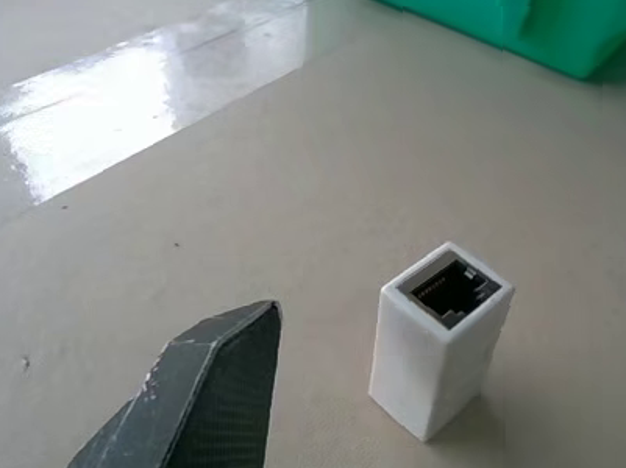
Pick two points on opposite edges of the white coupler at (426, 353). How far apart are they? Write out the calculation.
Actual size ≈ 4.0 cm
Edges: (402, 425), (462, 249)
Size in pixels = √((462 - 402)² + (425 - 249)²) = 186 px
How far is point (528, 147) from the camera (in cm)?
21.2
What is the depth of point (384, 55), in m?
0.249
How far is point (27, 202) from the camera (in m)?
0.170
